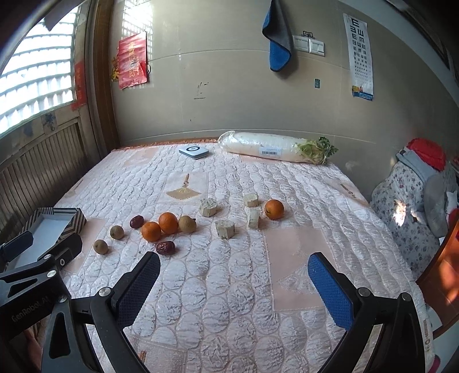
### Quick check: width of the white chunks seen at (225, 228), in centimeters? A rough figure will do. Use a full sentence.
The true width of the white chunks seen at (225, 228) is 3 centimeters.

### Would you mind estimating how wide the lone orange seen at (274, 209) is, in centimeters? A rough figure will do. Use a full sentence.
The physical width of the lone orange seen at (274, 209) comes out to 3 centimeters.

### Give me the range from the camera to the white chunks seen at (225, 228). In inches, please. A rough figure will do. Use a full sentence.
The z-distance from the camera to the white chunks seen at (225, 228) is 10 inches.

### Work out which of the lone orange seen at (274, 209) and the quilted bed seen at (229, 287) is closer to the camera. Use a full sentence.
Weighing the lone orange seen at (274, 209) against the quilted bed seen at (229, 287) for camera distance, the nearer is the quilted bed.

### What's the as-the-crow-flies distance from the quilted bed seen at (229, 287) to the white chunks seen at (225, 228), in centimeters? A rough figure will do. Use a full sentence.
The estimated distance from the white chunks seen at (225, 228) to the quilted bed seen at (229, 287) is 9 centimeters.

